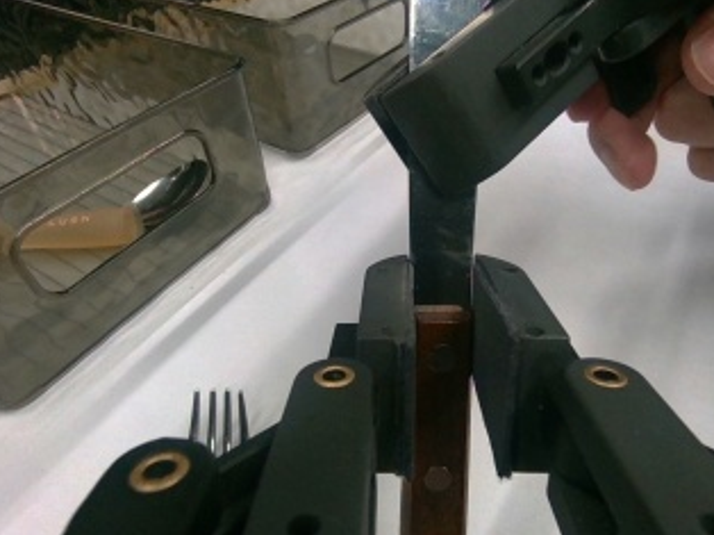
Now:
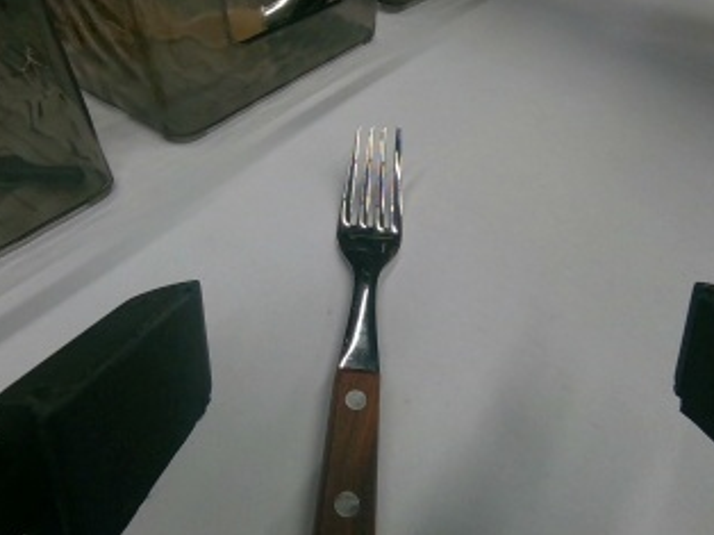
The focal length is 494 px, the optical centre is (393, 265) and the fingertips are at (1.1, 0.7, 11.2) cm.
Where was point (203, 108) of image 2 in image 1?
[22, 373]
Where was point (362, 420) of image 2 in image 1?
out of view
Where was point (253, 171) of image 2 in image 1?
[86, 447]
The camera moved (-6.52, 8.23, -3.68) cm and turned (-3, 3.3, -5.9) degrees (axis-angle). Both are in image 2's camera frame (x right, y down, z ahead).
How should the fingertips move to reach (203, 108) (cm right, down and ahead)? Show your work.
In image 1: (22, 373)
Lens distortion: small
With the camera's turn undone = (22, 373) rotated by (3, -3.3, 5.9) degrees = (-30, 309)
Disparity in x = -30 - 203 = -233 px
Pixels from centre = -30 - 393 = -423 px
Depth = (focal length * move right - pixels from centre * move ahead) / disparity = (494 * (-6.52) - (-423) * (-3.68)) / (-233) = (-3220.88 - 1556.64) / (-233) = -4777.52 / (-233) = 20.5 cm
Right of the camera = (x - centre x) * depth / focal length = (203 - 393) * 20.5 / 494 = -7.9 cm
Down from the camera = (y - centre y) * depth / focal length = (108 - 265) * 20.5 / 494 = -6.5 cm
Offset = (right, down, depth) - fingertips = (-7.9, -6.5, 20.5) - (1.1, 0.7, 11.2) = (-9.0, -7.2, 9.3) cm
Between the fingers? no
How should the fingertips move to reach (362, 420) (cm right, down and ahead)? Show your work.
In image 1: out of view, so can't triangulate
Depth by eye: about 13.1 cm
Right of the camera = (x - centre x) * depth / focal length = (362 - 393) * 13.1 / 494 = -0.8 cm
Down from the camera = (y - centre y) * depth / focal length = (420 - 265) * 13.1 / 494 = 4.1 cm
Offset = (right, down, depth) - fingertips = (-0.8, 4.1, 13.1) - (1.1, 0.7, 11.2) = (-1.9, 3.4, 1.9) cm
Between the fingers? no
